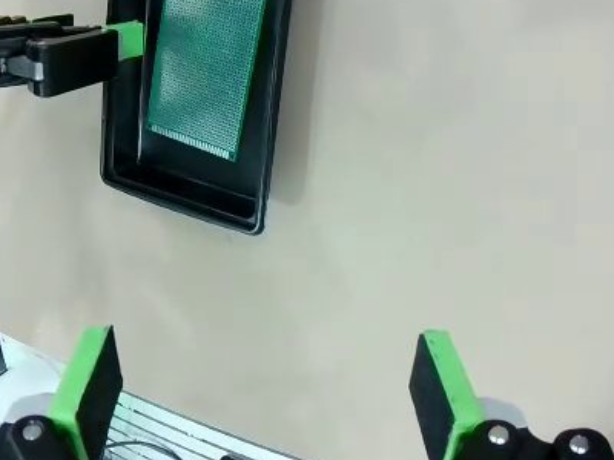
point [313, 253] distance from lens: 36.1 centimeters
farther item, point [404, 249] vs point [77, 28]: Point [404, 249]
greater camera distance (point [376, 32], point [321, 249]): Point [321, 249]
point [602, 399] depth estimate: 30.0 centimeters
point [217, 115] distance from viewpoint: 35.9 centimeters
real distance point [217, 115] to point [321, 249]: 11.3 centimeters
